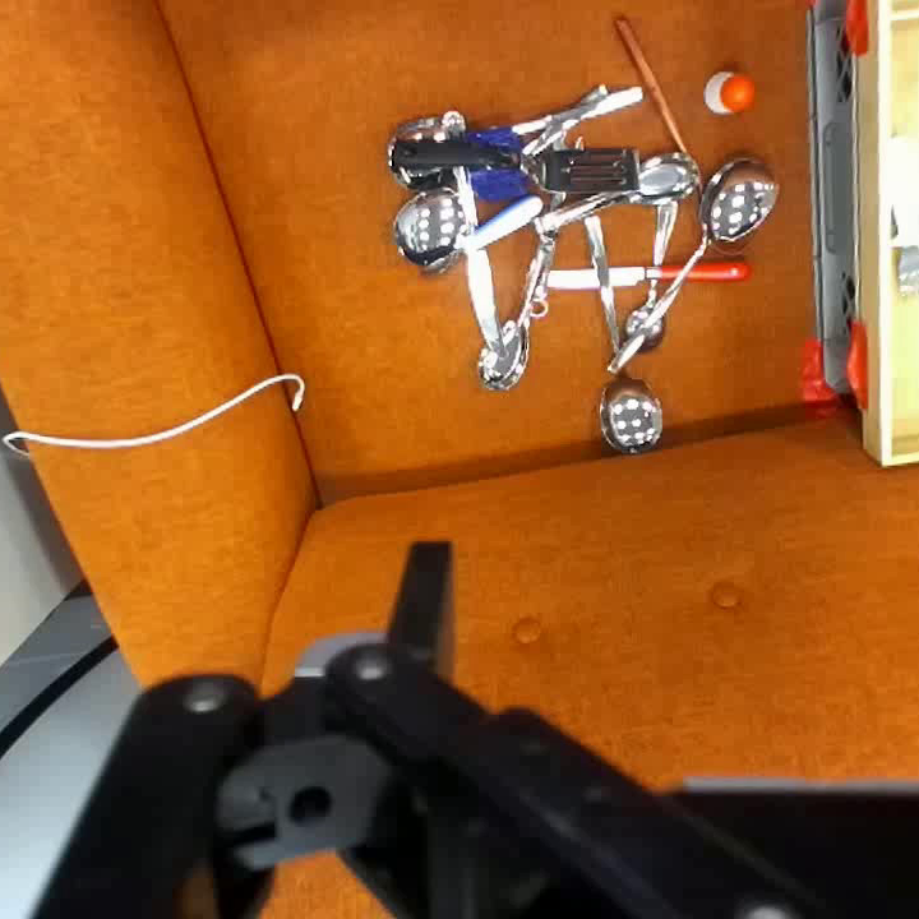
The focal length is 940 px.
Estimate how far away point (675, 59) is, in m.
0.828
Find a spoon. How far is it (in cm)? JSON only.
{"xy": [627, 412], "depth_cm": 95.0}
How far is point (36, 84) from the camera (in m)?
0.702
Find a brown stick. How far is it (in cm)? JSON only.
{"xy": [656, 93], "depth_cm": 83.0}
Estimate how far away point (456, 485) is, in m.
0.980
